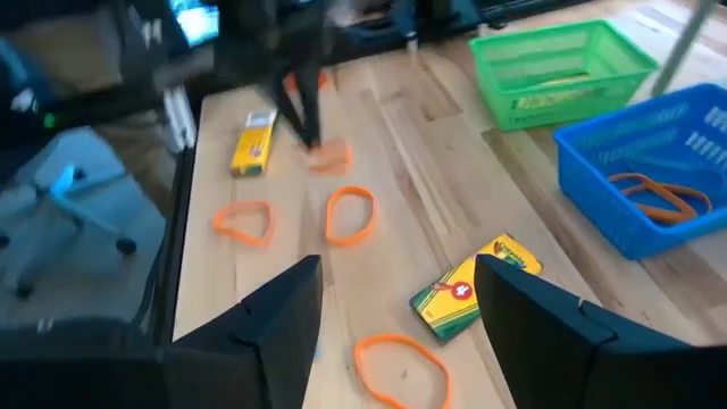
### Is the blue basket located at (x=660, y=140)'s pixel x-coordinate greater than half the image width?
Yes.

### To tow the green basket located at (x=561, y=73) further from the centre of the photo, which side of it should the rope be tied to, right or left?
Right.

